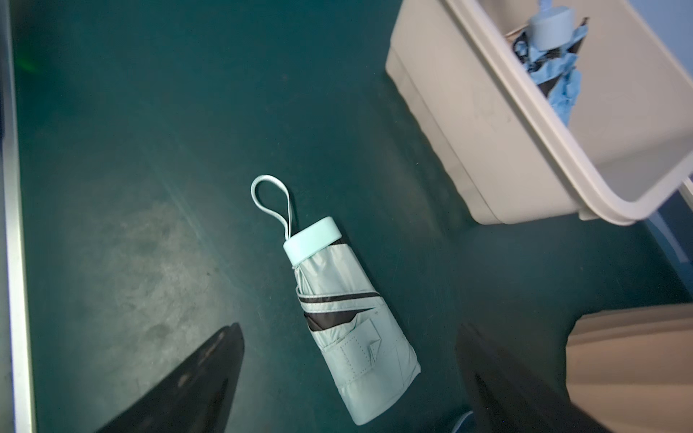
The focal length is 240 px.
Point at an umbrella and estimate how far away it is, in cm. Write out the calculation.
Pixel: (359, 339)
Endpoints: (300, 305), (364, 273)
Size in the image = √((364 - 300)² + (305 - 273)²) = 72 px
Actual size ≈ 6.6 cm
Distance from the camera = focal length × actual size / size in the image = 240 × 6.6 / 72 = 22.0 cm
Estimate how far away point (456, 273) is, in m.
0.285
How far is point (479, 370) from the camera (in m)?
0.082
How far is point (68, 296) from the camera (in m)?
0.199
